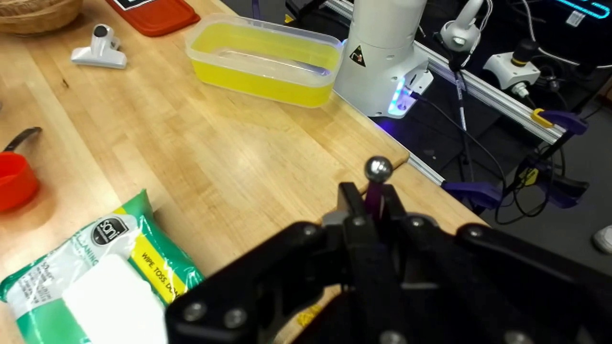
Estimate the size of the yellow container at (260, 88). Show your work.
Actual span ≈ 23.2 cm
Opposite edges: (185, 43), (336, 75)
Apparent span = √((336 - 185)² + (75 - 43)²) = 154 px
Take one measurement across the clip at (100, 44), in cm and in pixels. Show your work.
Actual span ≈ 7.1 cm
Opposite edges: (98, 66), (103, 23)
Apparent span = √((103 - 98)² + (66 - 23)²) = 43 px
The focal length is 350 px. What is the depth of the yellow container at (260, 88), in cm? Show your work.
Distance from the camera = focal length × actual span / apparent span = 350 × 23.2 / 154 = 52.7 cm
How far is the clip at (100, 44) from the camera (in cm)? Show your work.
Distance from the camera = focal length × actual span / apparent span = 350 × 7.1 / 43 = 57.8 cm
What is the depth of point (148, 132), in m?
0.51
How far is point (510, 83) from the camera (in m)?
0.71
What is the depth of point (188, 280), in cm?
34.1
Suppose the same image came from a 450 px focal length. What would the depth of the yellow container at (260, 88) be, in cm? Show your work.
Distance from the camera = focal length × actual span / apparent span = 450 × 23.2 / 154 = 67.8 cm
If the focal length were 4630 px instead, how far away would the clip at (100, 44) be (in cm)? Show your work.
Distance from the camera = focal length × actual span / apparent span = 4630 × 7.1 / 43 = 764.5 cm
